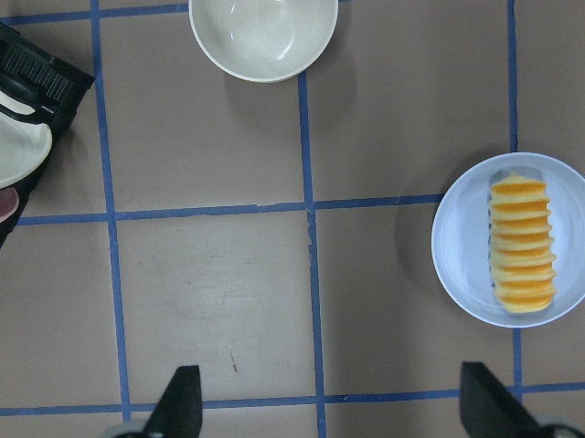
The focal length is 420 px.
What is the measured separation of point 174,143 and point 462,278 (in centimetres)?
38.1

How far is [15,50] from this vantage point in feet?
1.518

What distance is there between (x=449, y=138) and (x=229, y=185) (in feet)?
0.873

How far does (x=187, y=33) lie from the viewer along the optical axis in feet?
1.636

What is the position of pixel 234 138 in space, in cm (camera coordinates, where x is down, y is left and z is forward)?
(-9.9, 7.2, 50.5)

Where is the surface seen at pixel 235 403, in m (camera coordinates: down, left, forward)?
(0.227, 0.074, 0.525)

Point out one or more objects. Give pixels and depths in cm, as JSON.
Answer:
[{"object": "bread", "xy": [521, 244], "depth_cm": 45.7}]

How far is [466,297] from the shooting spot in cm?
50.0

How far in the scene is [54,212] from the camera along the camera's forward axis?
1.691 feet

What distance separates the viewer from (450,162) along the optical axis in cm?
50.3

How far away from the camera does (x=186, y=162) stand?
0.508m

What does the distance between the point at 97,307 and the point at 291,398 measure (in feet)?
0.864

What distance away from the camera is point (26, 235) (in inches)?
20.38

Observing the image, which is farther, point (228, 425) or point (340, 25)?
point (228, 425)

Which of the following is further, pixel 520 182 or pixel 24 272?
pixel 24 272

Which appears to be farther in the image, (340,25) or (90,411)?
(90,411)

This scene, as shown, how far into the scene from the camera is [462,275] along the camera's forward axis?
50.6cm

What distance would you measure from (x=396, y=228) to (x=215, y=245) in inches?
8.63
